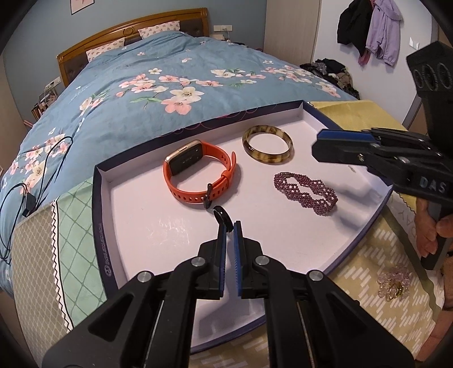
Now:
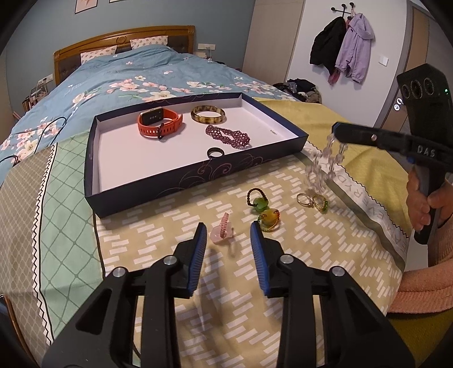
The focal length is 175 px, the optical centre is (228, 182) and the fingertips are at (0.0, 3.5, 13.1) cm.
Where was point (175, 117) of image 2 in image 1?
[226, 163]
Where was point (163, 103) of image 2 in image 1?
[198, 129]
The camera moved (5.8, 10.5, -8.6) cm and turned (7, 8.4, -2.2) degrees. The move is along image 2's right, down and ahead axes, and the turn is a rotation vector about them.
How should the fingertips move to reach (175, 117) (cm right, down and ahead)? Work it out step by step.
Match in image 1: (226, 163)
Lens distortion: too large to triangulate
Depth by eye ≈ 25.7 cm
Right of the camera ≈ -8.4 cm
Down from the camera ≈ -10.3 cm
Offset = (right, down, depth) − fingertips = (-8.4, -10.3, 25.7) − (0.0, 3.5, 13.1) = (-8.4, -13.8, 12.6) cm
Between the fingers? no
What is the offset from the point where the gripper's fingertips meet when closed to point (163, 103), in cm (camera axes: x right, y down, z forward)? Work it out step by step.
Match in image 1: (198, 129)
Lens distortion: too large to triangulate
Depth by eye ≈ 27.2 cm
Right of the camera ≈ -11.5 cm
Down from the camera ≈ -14.1 cm
Offset = (right, down, depth) − fingertips = (-11.5, -14.1, 27.2) − (0.0, 3.5, 13.1) = (-11.5, -17.6, 14.1) cm
Between the fingers? no
